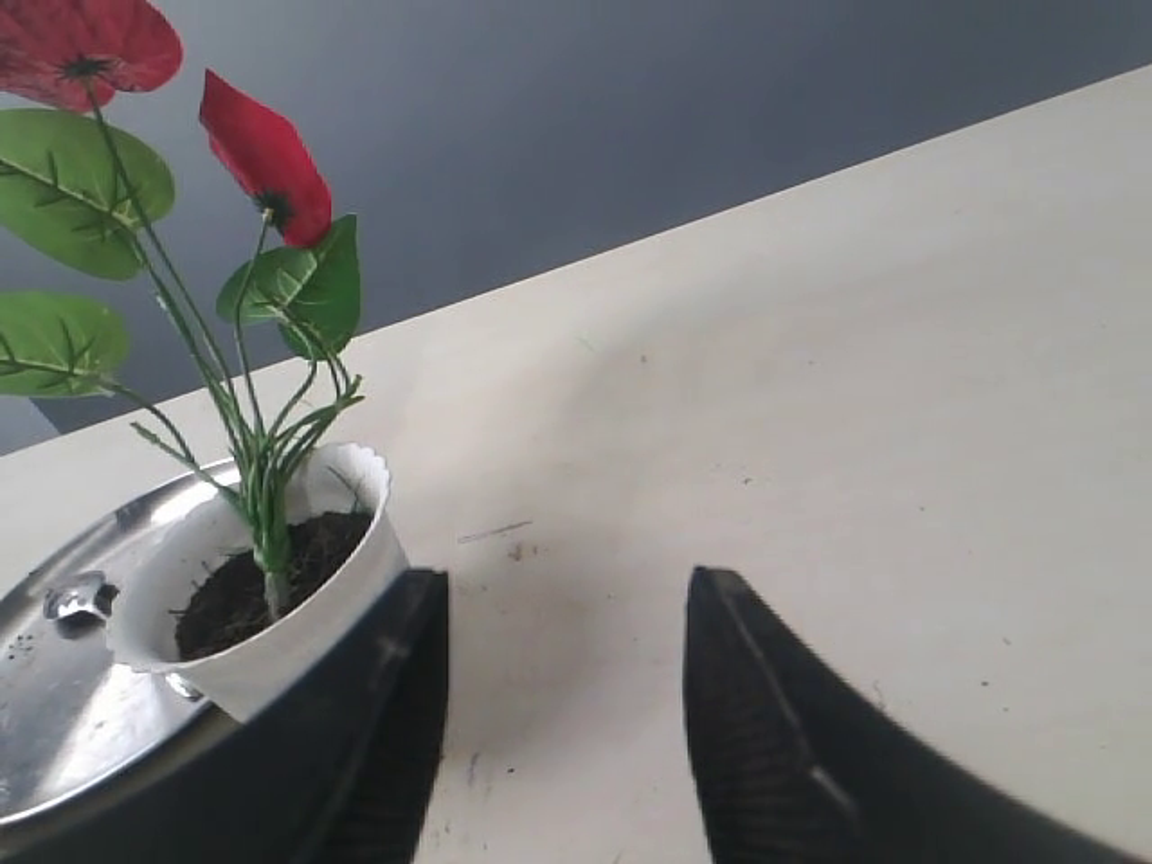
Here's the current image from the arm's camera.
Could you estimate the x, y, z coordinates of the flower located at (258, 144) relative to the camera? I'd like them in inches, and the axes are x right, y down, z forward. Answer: [-6.8, -5.4, 19.2]
